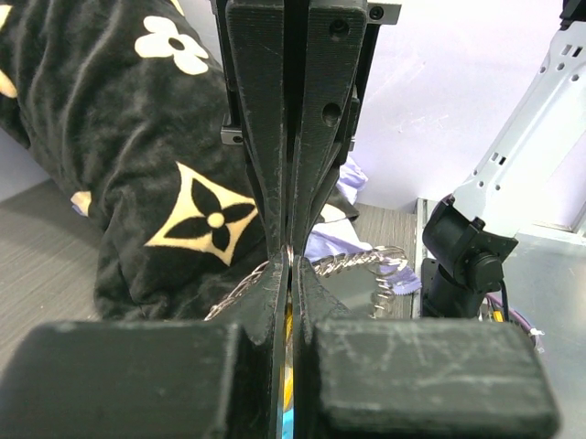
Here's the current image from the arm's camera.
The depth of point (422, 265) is 537 mm.
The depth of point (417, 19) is 585 mm.
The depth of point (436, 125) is 663 mm.
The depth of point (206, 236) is 442 mm.
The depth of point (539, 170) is 334 mm.
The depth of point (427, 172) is 713 mm.
